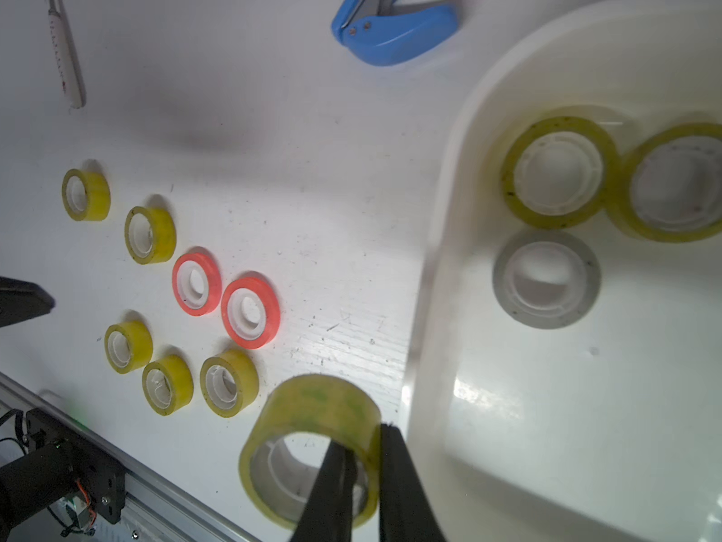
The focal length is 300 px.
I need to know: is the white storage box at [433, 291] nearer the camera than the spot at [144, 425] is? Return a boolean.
True

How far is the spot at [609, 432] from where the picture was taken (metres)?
0.161 m.

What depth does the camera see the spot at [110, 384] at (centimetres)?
34.4 cm.

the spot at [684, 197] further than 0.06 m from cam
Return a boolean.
True

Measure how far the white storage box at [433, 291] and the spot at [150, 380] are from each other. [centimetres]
29.7 cm.

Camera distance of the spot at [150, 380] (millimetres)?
290 mm.

